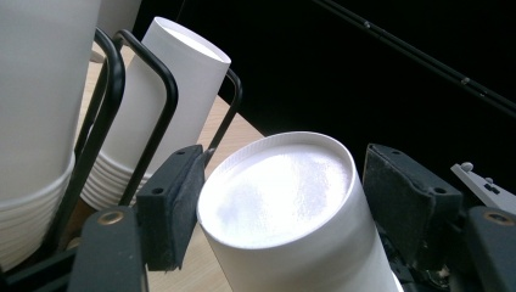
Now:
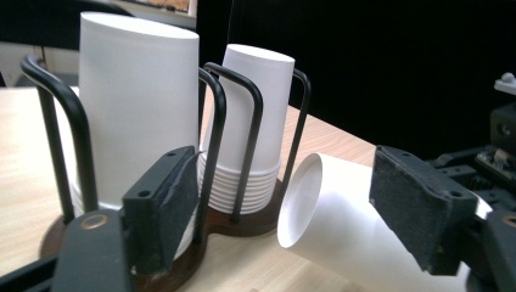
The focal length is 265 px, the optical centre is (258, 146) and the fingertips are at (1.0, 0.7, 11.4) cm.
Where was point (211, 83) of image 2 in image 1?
[111, 58]
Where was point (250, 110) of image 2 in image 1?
[161, 104]
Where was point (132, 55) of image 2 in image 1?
out of view
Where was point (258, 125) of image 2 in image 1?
[167, 123]
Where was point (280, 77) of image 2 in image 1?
[208, 77]
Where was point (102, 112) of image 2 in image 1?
out of view
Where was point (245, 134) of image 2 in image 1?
[149, 129]
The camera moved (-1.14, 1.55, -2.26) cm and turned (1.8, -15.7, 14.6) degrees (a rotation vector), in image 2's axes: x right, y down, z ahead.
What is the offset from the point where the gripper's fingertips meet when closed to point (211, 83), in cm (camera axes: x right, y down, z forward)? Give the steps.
In image 1: (111, 58)
Lens distortion: small
Corrected for the turn = (111, 58) rotated by (-1.8, 15.7, -14.6) degrees = (182, 103)
Shift in x = 182 - 211 = -29 px
Pixels from centre = 182 - 258 = -76 px
Depth = (focal length * move right - pixels from centre * move ahead) / shift = (265 * (-1.14) - (-76) * (-2.26)) / (-29) = (-302.1 - 171.76) / (-29) = -473.86 / (-29) = 16.3 cm
Right of the camera = (x - centre x) * depth / focal length = (211 - 258) * 16.3 / 265 = -2.9 cm
Down from the camera = (y - centre y) * depth / focal length = (83 - 146) * 16.3 / 265 = -3.9 cm
Offset = (right, down, depth) - fingertips = (-2.9, -3.9, 16.3) - (1.0, 0.7, 11.4) = (-3.9, -4.6, 4.9) cm
Is that point where the fingertips would close? no
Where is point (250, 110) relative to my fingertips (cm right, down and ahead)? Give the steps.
In image 1: (161, 104)
Lens distortion: small
Corrected for the turn = (161, 104) rotated by (-1.8, 15.7, -14.6) degrees = (231, 130)
Shift in y = 130 - 110 = 20 px
Pixels from centre = 130 - 146 = -16 px
Depth = (focal length * move down - pixels from centre * move ahead) / shift = (265 * 1.55 - (-16) * (-2.26)) / 20 = (410.75 - 36.16) / 20 = 374.59 / 20 = 18.7 cm
Right of the camera = (x - centre x) * depth / focal length = (250 - 258) * 18.7 / 265 = -0.6 cm
Down from the camera = (y - centre y) * depth / focal length = (110 - 146) * 18.7 / 265 = -2.5 cm
Offset = (right, down, depth) - fingertips = (-0.6, -2.5, 18.7) - (1.0, 0.7, 11.4) = (-1.6, -3.2, 7.3) cm
Is that point where the fingertips would close? no
